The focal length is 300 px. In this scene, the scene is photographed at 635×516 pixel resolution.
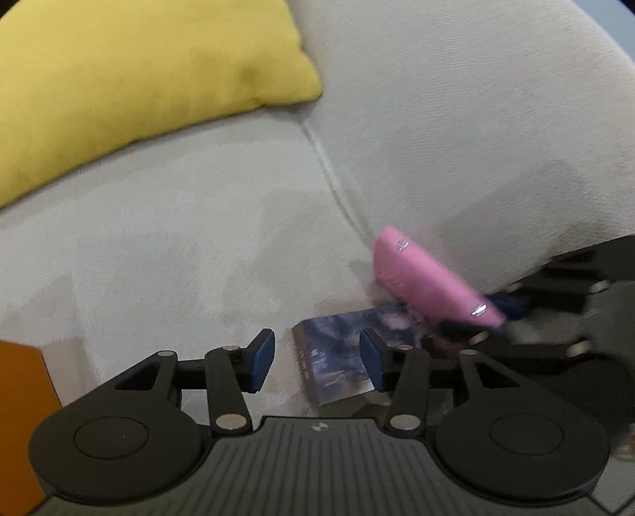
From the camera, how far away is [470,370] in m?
0.082

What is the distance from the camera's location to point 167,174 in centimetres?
22.4

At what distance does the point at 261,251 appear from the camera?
0.224 meters

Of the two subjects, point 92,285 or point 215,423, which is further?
point 92,285

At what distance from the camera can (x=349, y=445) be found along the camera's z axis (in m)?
0.055

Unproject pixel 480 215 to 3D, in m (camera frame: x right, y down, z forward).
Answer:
(0.135, -0.049, 0.230)

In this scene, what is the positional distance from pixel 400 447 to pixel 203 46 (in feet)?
1.122

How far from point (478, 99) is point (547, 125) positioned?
0.063m

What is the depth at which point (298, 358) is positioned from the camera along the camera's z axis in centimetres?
20.2

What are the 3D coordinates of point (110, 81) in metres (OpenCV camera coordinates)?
(-0.209, -0.185, 0.184)

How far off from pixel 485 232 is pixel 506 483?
0.233m

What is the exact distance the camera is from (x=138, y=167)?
0.714 feet

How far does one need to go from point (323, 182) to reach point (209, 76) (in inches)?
6.61

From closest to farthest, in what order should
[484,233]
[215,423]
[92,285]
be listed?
[215,423], [92,285], [484,233]

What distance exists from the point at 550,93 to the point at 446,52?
0.100m

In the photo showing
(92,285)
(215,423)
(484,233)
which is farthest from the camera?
(484,233)

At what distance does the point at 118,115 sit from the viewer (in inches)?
8.07

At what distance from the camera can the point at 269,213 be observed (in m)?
0.237

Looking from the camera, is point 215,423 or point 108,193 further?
point 108,193

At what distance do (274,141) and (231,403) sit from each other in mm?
258

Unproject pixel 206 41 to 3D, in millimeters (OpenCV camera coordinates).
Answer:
(-120, -233, 214)

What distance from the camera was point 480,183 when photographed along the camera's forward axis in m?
0.221

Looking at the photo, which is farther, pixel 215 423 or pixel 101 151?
pixel 101 151
